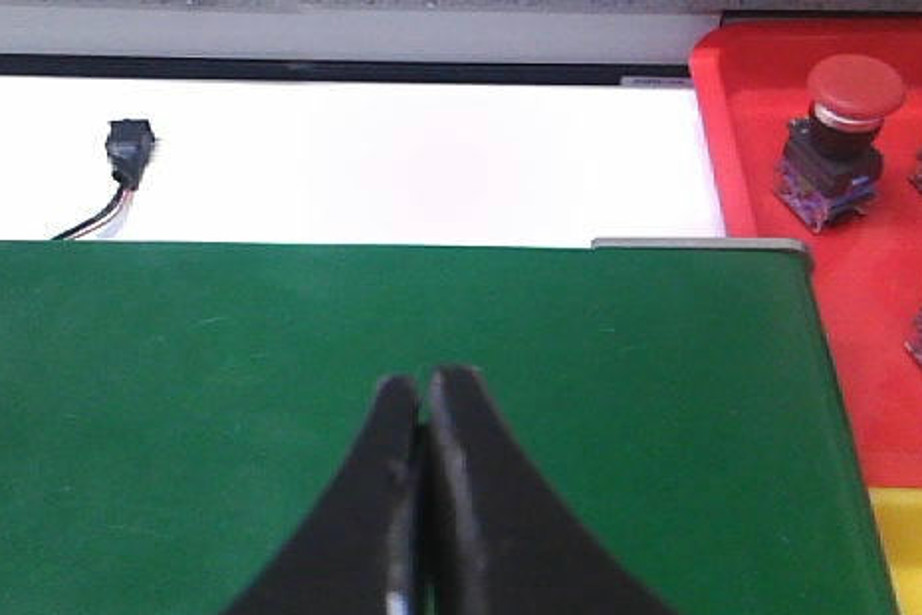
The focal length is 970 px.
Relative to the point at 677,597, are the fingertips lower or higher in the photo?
higher
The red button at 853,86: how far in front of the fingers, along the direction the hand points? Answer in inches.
11.5
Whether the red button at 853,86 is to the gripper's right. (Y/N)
Y
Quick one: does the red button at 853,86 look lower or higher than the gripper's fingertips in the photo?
higher
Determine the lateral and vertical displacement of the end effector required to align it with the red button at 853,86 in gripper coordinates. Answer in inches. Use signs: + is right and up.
6.8, -1.3
